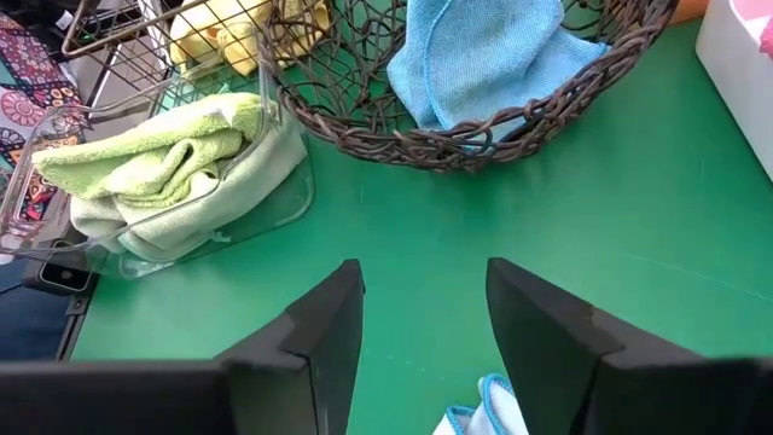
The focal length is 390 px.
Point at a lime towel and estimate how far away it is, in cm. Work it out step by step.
Location: (140, 164)
Edge pixels: (66, 190), (260, 128)
Span in pixels = √((260 − 66)² + (190 − 128)²) = 204 px
Actual span ≈ 18.0 cm
Distance = focal length × actual span ÷ span in pixels = 390 × 18.0 ÷ 204 = 34.4 cm
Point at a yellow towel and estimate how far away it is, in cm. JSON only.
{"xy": [210, 28], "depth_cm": 45.9}
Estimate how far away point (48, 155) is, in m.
0.33
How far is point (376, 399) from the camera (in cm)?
27.5
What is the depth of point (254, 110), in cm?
34.5
